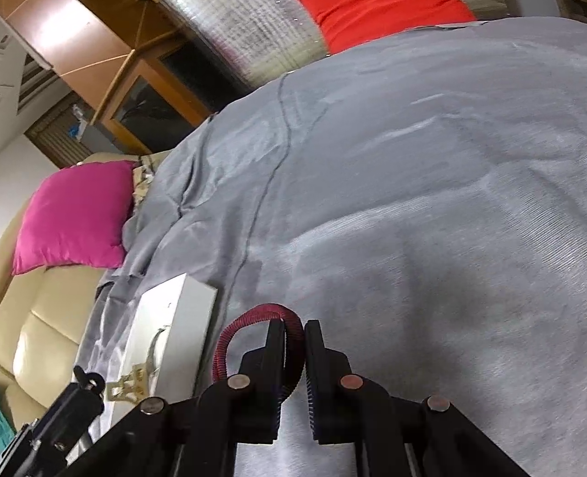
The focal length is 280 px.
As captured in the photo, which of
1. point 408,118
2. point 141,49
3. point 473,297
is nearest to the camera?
point 473,297

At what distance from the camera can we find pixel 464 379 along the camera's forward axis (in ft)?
0.376

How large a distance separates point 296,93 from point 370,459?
22.38 inches

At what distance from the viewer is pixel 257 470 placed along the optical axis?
0.148m

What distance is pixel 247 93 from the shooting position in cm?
97.7

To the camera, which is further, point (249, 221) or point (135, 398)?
point (249, 221)

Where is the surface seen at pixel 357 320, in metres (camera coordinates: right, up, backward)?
(0.044, -0.056, -0.184)

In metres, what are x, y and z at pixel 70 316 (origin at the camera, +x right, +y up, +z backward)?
(-0.570, -0.190, -0.533)

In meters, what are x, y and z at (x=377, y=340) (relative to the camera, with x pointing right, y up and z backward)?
(0.053, -0.064, -0.165)

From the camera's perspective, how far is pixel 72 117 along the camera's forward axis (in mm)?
3138

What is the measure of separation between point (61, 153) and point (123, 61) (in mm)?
3912

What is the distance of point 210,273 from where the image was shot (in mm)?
336

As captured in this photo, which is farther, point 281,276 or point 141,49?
point 141,49

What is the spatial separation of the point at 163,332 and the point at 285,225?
0.647 feet

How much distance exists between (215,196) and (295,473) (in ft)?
1.544

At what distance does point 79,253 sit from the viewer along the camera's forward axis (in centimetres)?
54.7

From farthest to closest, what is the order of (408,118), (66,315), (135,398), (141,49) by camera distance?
(141,49) → (66,315) → (408,118) → (135,398)

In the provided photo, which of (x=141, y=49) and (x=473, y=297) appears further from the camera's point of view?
(x=141, y=49)

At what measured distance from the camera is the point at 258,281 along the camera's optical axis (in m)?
0.290

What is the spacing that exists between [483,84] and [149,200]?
71.0 cm

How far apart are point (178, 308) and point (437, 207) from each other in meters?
0.241

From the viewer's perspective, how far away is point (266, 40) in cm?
79.2

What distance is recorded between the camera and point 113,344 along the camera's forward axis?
1.447ft
